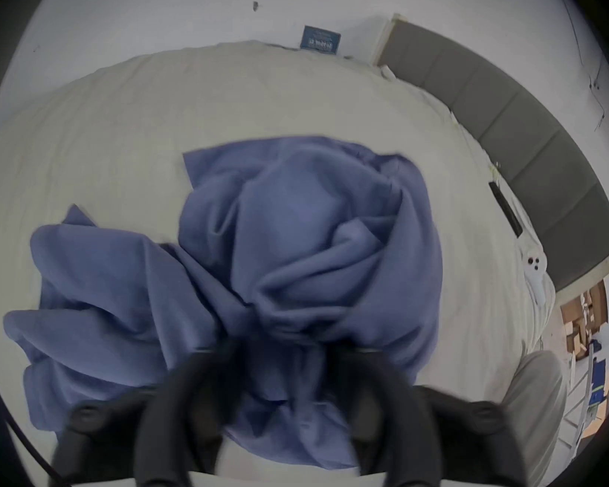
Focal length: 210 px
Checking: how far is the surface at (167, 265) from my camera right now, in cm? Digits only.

13.1

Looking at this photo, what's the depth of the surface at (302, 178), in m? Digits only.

0.166

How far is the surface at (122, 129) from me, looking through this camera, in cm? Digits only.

17.8

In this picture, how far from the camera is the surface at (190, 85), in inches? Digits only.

10.2

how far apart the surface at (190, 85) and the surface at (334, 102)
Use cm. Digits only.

25.4

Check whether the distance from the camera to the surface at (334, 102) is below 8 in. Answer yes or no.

no

